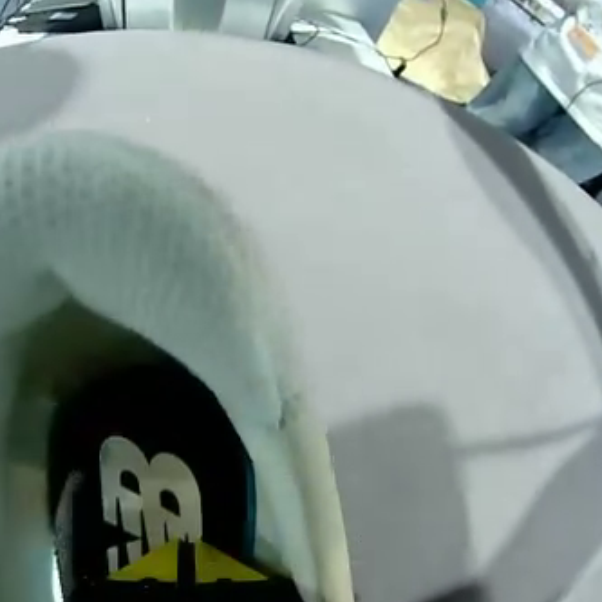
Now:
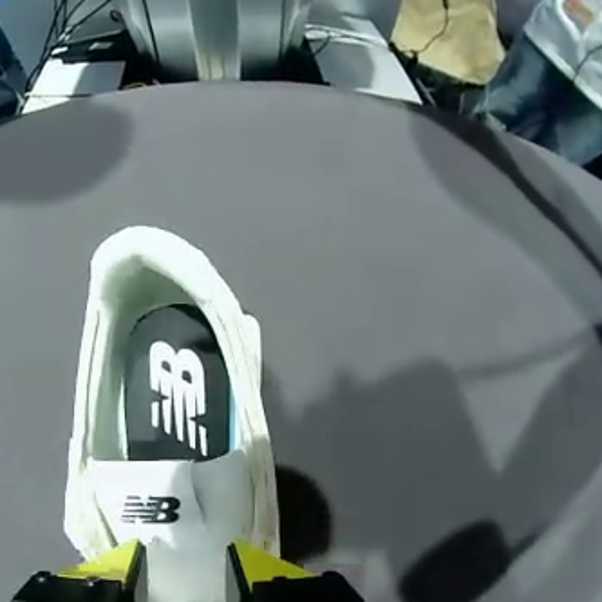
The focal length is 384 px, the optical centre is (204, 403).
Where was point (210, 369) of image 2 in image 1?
[209, 491]
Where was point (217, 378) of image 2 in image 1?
[224, 509]
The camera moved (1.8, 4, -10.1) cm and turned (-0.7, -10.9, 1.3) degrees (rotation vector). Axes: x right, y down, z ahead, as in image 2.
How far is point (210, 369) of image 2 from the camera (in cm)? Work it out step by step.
Same point in image 1: (209, 491)
Lens distortion: small
Corrected for the turn = (209, 491) rotated by (0.7, 10.9, -1.3) degrees = (285, 487)
Parallax in y = 487 - 369 = 118 px
Pixels from centre = 487 - 403 = 84 px
Depth = (focal length · move down - pixels from centre · move ahead) / parallax = (384 · 4 - 84 · (-10.1)) / 118 = (1536 - (-848.4)) / 118 = 2384.4 / 118 = 20.2 cm
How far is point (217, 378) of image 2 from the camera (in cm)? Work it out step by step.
Same point in image 1: (224, 509)
Lens distortion: small
Corrected for the turn = (224, 509) rotated by (0.7, 10.9, -1.3) degrees = (301, 506)
Parallax in y = 506 - 378 = 128 px
Pixels from centre = 506 - 403 = 103 px
Depth = (focal length · move down - pixels from centre · move ahead) / parallax = (384 · 4 - 103 · (-10.1)) / 128 = (1536 - (-1040.3)) / 128 = 2576.3 / 128 = 20.1 cm
